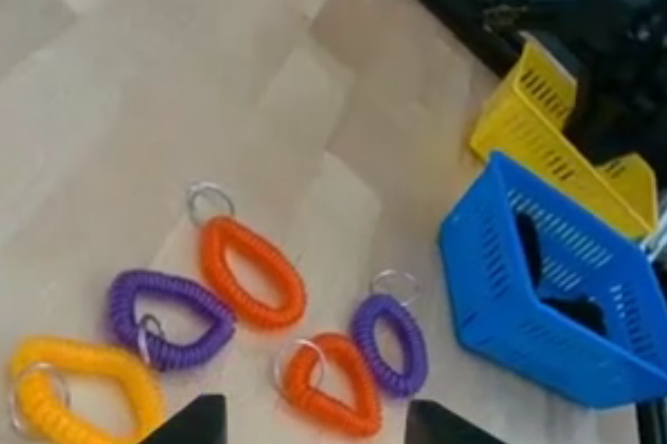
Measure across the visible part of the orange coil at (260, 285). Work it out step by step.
Actual size ≈ 6.2 cm
Edge pixels: (205, 225), (294, 322)
Size in the image = √((294 − 205)² + (322 − 225)²) = 132 px
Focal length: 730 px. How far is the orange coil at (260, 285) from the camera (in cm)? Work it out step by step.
Distance = focal length × actual size ÷ size in the image = 730 × 6.2 ÷ 132 = 34.3 cm
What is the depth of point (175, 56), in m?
0.433
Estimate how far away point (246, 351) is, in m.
0.334
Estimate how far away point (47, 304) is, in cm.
27.9
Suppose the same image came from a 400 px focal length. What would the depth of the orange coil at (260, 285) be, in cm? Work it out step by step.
Distance = focal length × actual size ÷ size in the image = 400 × 6.2 ÷ 132 = 18.8 cm
